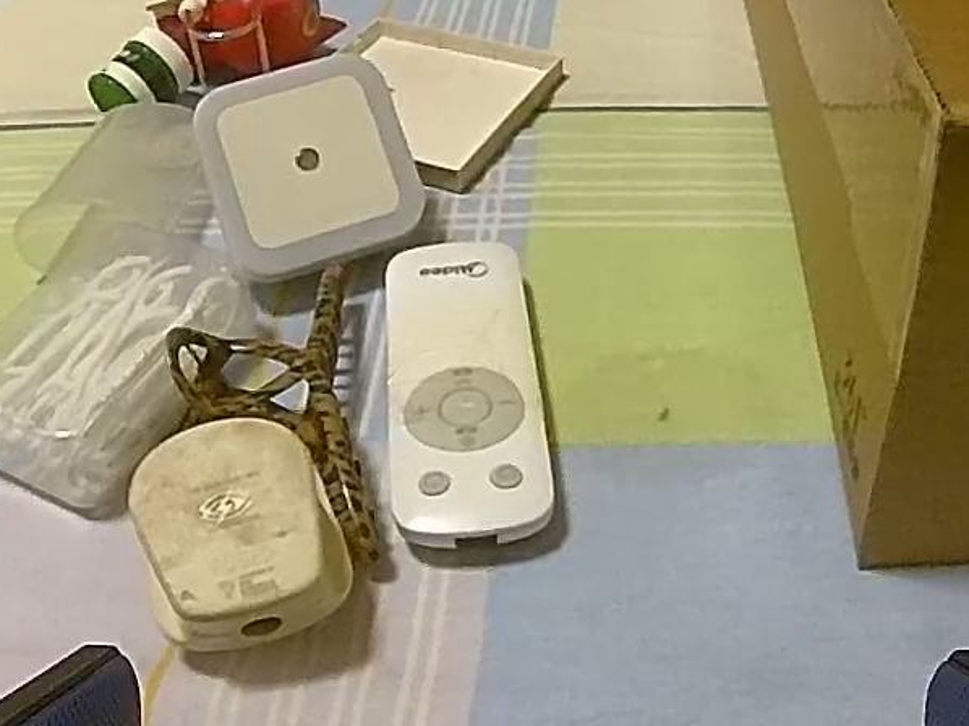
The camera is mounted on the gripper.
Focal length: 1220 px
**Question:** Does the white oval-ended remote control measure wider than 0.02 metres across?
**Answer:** yes

